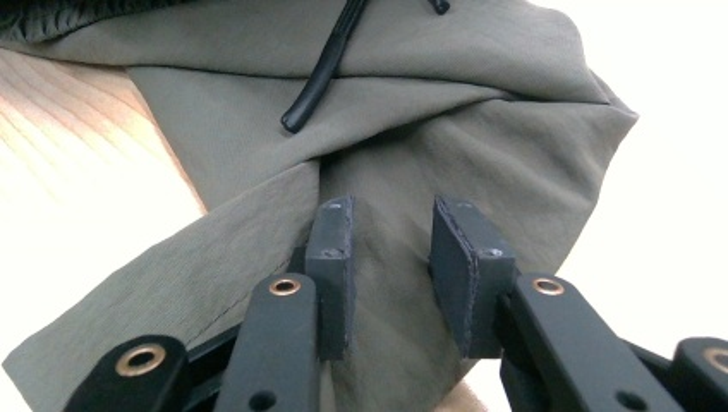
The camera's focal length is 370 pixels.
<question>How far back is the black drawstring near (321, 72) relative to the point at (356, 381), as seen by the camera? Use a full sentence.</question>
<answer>The camera's distance to the black drawstring near (321, 72) is greater than its distance to the point at (356, 381) by 62 millimeters.</answer>
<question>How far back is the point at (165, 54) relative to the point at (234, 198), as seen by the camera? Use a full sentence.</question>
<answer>The camera's distance to the point at (165, 54) is greater than its distance to the point at (234, 198) by 48 millimeters.</answer>
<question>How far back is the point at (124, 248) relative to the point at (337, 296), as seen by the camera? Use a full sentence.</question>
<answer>The camera's distance to the point at (124, 248) is greater than its distance to the point at (337, 296) by 51 millimeters.</answer>
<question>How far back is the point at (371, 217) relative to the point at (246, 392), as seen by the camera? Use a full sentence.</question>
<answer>The camera's distance to the point at (371, 217) is greater than its distance to the point at (246, 392) by 73 millimeters.</answer>
